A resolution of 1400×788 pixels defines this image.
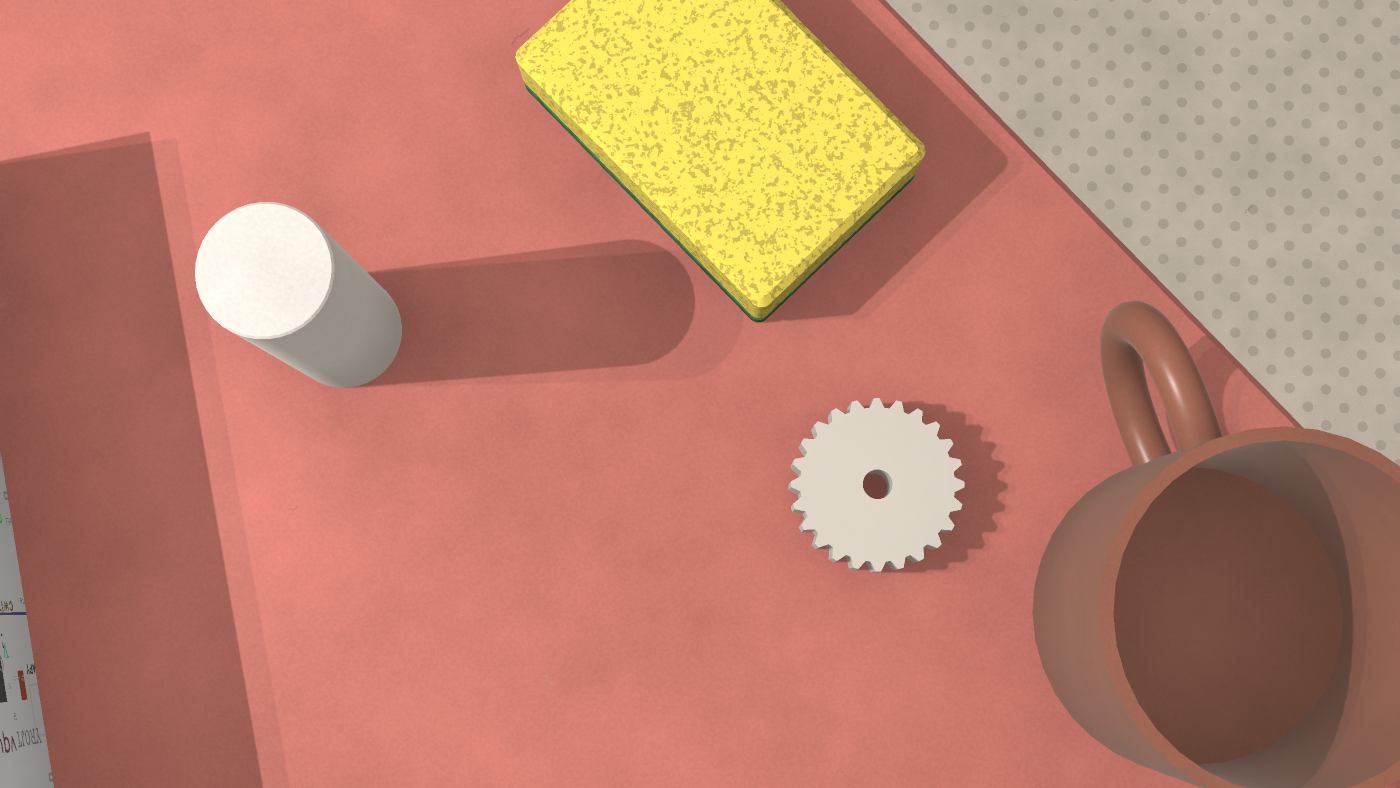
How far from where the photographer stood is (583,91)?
1.457ft

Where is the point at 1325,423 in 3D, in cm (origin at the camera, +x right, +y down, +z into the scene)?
(38.7, 1.8, 111.4)

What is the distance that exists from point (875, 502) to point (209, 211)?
18.8 cm

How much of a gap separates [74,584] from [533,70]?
174 mm

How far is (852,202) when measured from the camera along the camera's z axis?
0.441 metres

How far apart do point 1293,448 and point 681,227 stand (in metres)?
0.152

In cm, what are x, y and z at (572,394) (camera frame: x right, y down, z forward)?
(-3.3, 0.0, 46.3)

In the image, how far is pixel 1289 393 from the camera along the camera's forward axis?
3.661 ft

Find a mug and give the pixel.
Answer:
(1226,589)

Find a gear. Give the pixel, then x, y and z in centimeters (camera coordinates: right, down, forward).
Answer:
(903, 471), at (5.0, 1.9, 44.7)

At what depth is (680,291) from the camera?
0.466 meters

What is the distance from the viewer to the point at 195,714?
0.453 metres

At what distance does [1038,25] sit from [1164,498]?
0.743 metres

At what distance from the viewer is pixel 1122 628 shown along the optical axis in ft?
1.480

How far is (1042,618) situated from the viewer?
1.452ft

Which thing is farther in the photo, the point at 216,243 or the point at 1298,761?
the point at 1298,761

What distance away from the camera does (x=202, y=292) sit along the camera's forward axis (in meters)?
0.379

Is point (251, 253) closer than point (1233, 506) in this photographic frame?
Yes

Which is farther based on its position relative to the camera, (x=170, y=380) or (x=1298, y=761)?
(x=170, y=380)
